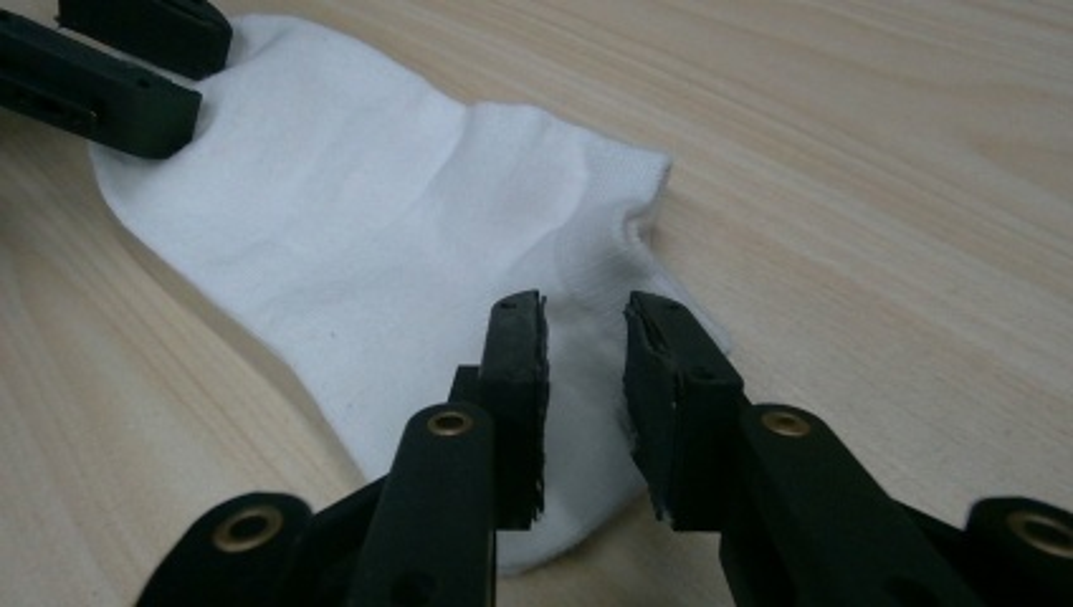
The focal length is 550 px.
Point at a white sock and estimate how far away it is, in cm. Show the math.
Pixel: (363, 206)
Endpoints: (302, 380), (565, 124)
Span in the image = sqrt((565 - 302)^2 + (380 - 124)^2) = 367 px
Real span ≈ 8.4 cm
Depth = focal length * real span / span in the image = 550 * 8.4 / 367 = 12.6 cm
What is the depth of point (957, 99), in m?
0.14
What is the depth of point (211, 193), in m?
0.15
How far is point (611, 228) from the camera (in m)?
0.11
